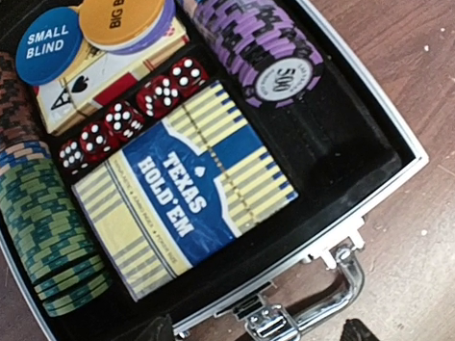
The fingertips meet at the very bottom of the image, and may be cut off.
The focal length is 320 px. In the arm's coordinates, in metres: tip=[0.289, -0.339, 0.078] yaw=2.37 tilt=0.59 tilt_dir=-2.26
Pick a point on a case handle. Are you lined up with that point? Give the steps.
Case handle: at (276, 329)
Spot straight below the gripper: (261, 307)
Error right in the picture ≈ 0.007 m
Error up in the picture ≈ -0.014 m
Picture right, in the arm's axes = (cos(yaw), sin(yaw)) = (cos(2.37), sin(2.37)) = (-0.717, 0.697)
Picture up, in the arm's axes = (-sin(yaw), cos(yaw)) = (-0.697, -0.717)
Move = error right * picture right + error up * picture up = 0.007 * (-0.717, 0.697) + (-0.014) * (-0.697, -0.717) = (0.005, 0.015) m
Goal = tip + move = (0.289, -0.339) + (0.005, 0.015) = (0.294, -0.324) m
Length of the move = sqrt(0.005^2 + 0.015^2) = 0.016 m
Lined up (within 0.02 m)? 0.016 < 0.02, so yes
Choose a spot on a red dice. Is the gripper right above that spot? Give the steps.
Red dice: at (124, 120)
Spot straight below the gripper: (261, 307)
Error right in the picture ≈ -0.069 m
Error up in the picture ≈ 0.085 m
Picture right, in the arm's axes = (cos(yaw), sin(yaw)) = (cos(2.37), sin(2.37)) = (-0.717, 0.697)
Picture up, in the arm's axes = (-sin(yaw), cos(yaw)) = (-0.697, -0.717)
Move = error right * picture right + error up * picture up = -0.069 * (-0.717, 0.697) + 0.085 * (-0.697, -0.717) = (-0.010, -0.109) m
Goal = tip + move = (0.289, -0.339) + (-0.010, -0.109) = (0.279, -0.448) m
Length of the move = sqrt((-0.010)^2 + (-0.109)^2) = 0.109 m
Lined up (within 0.02 m)? 0.109 >= 0.02, so no
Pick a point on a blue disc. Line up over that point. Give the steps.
Blue disc: at (49, 45)
Spot straight below the gripper: (261, 307)
Error right in the picture ≈ -0.116 m
Error up in the picture ≈ 0.128 m
Picture right, in the arm's axes = (cos(yaw), sin(yaw)) = (cos(2.37), sin(2.37)) = (-0.717, 0.697)
Picture up, in the arm's axes = (-sin(yaw), cos(yaw)) = (-0.697, -0.717)
Move = error right * picture right + error up * picture up = -0.116 * (-0.717, 0.697) + 0.128 * (-0.697, -0.717) = (-0.006, -0.173) m
Goal = tip + move = (0.289, -0.339) + (-0.006, -0.173) = (0.283, -0.512) m
Length of the move = sqrt((-0.006)^2 + (-0.173)^2) = 0.173 m
Lined up before the move (within 0.02 m)? 0.173 >= 0.02, so no
